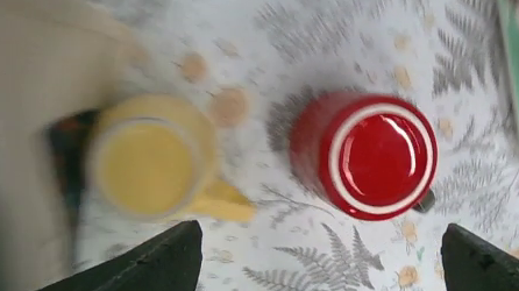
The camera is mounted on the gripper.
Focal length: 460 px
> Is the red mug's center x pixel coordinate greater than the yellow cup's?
yes
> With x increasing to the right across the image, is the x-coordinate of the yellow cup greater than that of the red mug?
no
